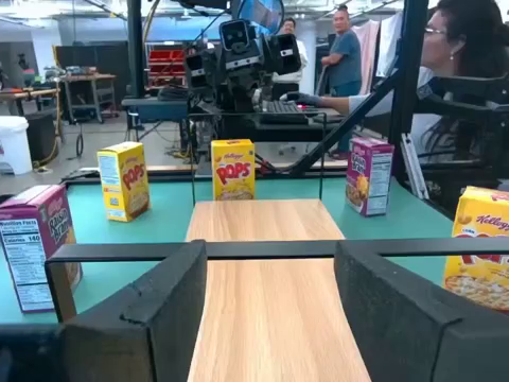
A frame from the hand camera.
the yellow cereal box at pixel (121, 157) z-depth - 55.9 cm
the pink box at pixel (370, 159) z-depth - 54.6 cm
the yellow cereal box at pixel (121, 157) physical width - 7.9 cm
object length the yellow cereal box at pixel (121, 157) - 13.1 cm
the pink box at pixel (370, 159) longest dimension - 12.9 cm
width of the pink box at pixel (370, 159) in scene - 7.7 cm
